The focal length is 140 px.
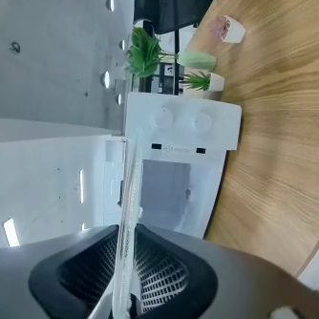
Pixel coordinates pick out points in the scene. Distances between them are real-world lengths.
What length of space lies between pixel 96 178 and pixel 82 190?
725mm

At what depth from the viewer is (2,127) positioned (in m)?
0.75

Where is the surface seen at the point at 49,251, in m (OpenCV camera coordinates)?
(-0.055, 0.049, 0.054)

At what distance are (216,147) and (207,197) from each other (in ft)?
0.45

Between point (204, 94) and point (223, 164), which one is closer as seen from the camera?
point (223, 164)

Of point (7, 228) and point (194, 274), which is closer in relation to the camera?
point (194, 274)

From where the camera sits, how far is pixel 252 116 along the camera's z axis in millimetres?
276

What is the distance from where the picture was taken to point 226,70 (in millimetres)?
355

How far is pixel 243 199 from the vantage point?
294 millimetres

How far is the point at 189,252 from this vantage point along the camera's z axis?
0.240ft

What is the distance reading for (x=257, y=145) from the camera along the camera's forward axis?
0.27m

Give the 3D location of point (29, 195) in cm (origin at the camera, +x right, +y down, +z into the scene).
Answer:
(-256.1, 76.1, 214.7)

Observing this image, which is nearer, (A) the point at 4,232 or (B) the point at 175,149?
(B) the point at 175,149

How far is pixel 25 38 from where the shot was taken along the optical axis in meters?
1.13

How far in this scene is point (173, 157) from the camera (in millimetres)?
331

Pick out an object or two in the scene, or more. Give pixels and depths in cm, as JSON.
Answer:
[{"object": "plant", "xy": [144, 57], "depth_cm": 32.7}]

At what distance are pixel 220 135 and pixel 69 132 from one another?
7.745ft

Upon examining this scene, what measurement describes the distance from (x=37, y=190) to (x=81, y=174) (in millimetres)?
1928
